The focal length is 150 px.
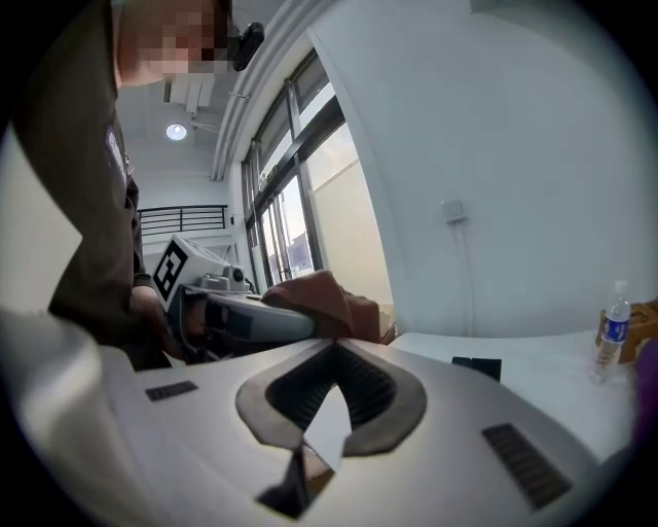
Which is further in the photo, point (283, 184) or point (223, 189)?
point (223, 189)

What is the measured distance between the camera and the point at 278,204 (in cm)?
217.0

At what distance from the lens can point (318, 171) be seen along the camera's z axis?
1.538m

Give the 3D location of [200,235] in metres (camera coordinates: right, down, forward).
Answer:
(-3.432, -0.721, 3.387)

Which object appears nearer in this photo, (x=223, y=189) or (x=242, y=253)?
(x=242, y=253)

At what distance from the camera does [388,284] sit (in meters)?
1.133

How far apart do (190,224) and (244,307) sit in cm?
488.3

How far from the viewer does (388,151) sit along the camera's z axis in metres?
0.670

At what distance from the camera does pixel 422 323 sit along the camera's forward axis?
2.198 ft

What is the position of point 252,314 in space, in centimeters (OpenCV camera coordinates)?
(-6.2, 4.1, 11.2)

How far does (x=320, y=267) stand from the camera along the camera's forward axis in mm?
1621

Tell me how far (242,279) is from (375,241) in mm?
1102

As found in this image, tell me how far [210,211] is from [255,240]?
1.956 meters

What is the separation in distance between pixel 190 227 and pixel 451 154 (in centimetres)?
502.2

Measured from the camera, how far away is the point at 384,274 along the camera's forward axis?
1.148 meters

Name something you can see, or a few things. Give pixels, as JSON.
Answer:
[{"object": "phone", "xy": [477, 365]}]

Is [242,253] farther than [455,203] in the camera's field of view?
Yes

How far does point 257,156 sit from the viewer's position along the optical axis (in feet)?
8.908
